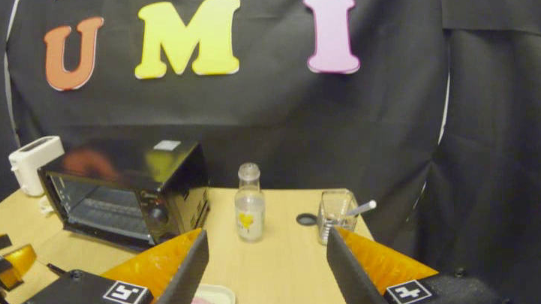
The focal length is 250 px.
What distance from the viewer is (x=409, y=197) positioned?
832 mm

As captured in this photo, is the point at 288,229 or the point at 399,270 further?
the point at 288,229

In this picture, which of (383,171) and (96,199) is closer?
(96,199)

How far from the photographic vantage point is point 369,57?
26.07 inches

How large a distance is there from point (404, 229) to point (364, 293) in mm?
1028

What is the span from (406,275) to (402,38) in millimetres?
830

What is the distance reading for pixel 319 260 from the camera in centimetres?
42.9

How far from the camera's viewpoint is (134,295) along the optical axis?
6.4cm

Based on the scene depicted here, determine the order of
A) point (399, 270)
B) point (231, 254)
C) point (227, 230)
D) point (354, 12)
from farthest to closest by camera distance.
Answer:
point (354, 12) > point (227, 230) > point (231, 254) > point (399, 270)

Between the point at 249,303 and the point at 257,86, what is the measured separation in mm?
636

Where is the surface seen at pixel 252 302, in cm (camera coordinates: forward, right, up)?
(33.0, -2.7, -29.0)

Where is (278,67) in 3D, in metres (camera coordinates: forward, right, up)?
(0.681, 0.024, 0.287)

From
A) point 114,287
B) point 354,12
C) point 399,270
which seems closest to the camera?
point 114,287

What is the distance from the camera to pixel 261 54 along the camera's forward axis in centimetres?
66.8

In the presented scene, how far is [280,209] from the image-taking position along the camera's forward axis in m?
0.605

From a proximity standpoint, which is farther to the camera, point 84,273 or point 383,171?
point 383,171

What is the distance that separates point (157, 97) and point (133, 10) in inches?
14.95

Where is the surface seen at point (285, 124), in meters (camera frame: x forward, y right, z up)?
(0.742, 0.047, 0.097)

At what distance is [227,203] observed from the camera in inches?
24.79

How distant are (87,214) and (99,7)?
794mm

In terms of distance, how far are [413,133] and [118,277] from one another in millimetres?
888

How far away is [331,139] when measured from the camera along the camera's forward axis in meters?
0.758

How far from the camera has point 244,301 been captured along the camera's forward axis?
1.092 feet
